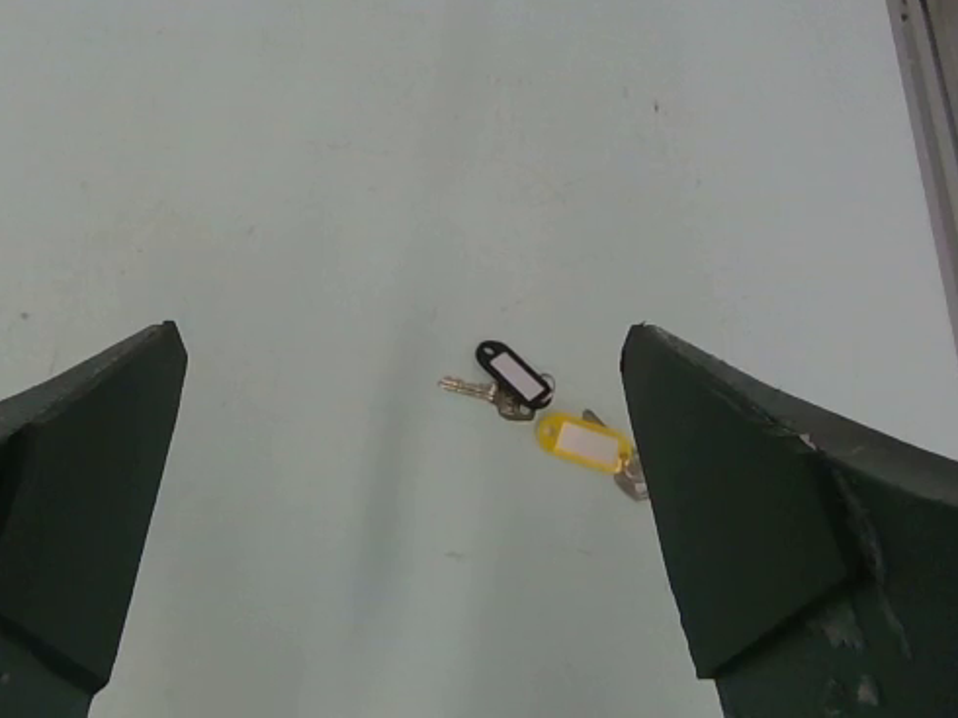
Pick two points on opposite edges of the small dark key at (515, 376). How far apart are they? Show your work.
True size ≈ 4.8 cm
Edge pixels: (478, 346), (548, 403)
Apparent size = √((548 − 478)² + (403 − 346)²) = 90 px
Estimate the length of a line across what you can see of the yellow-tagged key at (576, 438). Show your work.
True size ≈ 5.0 cm
Edge pixels: (537, 424), (629, 458)
Apparent size = √((629 − 537)² + (458 − 424)²) = 98 px
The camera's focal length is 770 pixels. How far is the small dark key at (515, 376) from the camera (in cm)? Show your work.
Distance from the camera = focal length × true size ÷ apparent size = 770 × 4.8 ÷ 90 = 41.1 cm
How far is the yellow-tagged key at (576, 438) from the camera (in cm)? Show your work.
Distance from the camera = focal length × true size ÷ apparent size = 770 × 5.0 ÷ 98 = 39.3 cm
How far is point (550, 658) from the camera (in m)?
0.354
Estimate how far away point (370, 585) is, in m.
0.366
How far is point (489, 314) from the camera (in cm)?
43.4
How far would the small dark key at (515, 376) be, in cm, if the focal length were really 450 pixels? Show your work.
Distance from the camera = focal length × true size ÷ apparent size = 450 × 4.8 ÷ 90 = 24.0 cm
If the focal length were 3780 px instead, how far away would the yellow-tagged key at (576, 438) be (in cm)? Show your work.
Distance from the camera = focal length × true size ÷ apparent size = 3780 × 5.0 ÷ 98 = 192.9 cm
